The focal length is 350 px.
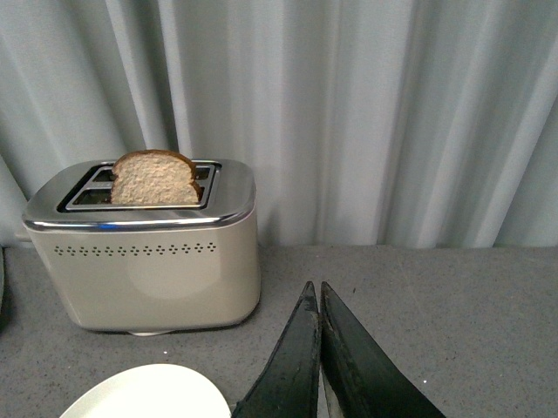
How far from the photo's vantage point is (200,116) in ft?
1.735

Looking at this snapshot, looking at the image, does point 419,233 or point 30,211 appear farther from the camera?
point 419,233

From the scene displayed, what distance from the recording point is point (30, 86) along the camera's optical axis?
46.1 centimetres

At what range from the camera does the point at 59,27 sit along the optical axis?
425 mm

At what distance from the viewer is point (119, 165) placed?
38.4cm

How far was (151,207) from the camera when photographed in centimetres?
37.2

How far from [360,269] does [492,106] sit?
1.042 feet

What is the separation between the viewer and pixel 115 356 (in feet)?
1.402

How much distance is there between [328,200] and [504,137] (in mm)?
291

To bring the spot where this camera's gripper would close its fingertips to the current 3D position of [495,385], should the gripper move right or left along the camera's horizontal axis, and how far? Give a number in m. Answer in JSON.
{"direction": "right", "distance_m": 0.239}

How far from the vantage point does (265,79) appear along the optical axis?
19.21 inches

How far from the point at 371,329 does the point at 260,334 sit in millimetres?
148

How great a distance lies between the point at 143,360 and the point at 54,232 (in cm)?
18.8

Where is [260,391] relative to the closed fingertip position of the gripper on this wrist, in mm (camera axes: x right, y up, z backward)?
(-11, -9, 39)

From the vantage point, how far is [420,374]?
1.330 ft

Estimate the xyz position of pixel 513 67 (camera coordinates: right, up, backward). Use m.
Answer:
(0.329, 0.205, -0.483)

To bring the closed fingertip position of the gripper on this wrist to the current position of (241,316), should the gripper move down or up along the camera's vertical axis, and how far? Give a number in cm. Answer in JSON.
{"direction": "down", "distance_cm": 11.2}

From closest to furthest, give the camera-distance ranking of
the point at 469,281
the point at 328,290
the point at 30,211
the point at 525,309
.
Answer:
the point at 328,290
the point at 30,211
the point at 525,309
the point at 469,281

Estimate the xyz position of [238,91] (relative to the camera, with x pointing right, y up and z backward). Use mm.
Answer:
(-63, 187, -530)

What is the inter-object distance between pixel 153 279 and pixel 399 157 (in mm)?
419

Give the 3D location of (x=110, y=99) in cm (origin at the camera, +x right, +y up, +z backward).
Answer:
(-24.8, 16.6, -50.5)

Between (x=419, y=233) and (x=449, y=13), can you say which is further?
(x=419, y=233)

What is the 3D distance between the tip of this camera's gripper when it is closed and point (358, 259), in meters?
0.506

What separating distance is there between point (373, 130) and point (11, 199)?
1.905 feet

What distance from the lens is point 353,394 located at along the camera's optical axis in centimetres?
6.4

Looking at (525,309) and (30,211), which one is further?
(525,309)

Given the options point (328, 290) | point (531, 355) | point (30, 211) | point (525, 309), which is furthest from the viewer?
point (525, 309)
